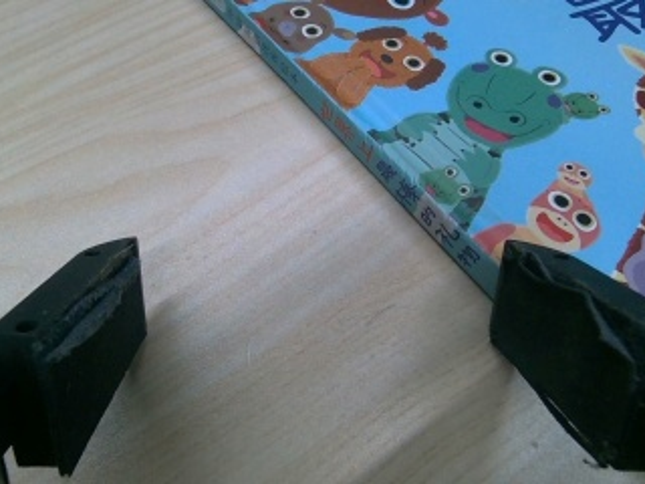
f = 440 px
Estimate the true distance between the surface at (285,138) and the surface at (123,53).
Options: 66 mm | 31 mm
66 mm
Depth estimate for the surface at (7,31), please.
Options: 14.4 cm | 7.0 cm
14.4 cm
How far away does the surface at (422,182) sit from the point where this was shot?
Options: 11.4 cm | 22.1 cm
11.4 cm
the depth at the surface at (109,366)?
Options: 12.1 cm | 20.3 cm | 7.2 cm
7.2 cm
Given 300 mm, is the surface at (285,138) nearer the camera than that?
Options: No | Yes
Yes
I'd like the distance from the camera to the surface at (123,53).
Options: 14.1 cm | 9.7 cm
14.1 cm
